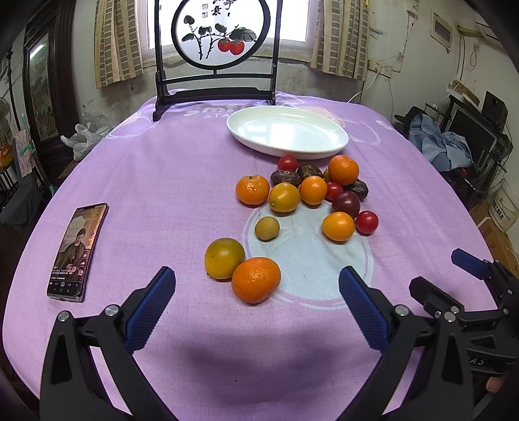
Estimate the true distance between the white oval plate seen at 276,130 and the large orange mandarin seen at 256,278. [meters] I get 0.355 meters.
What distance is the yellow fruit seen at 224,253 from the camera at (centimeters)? Its depth is about 17.3 centimeters.
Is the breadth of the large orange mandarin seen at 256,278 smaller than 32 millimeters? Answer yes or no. No
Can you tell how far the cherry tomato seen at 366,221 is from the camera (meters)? 0.223 meters, roughly.
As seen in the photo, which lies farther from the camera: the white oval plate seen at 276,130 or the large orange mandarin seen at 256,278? My answer is the white oval plate.
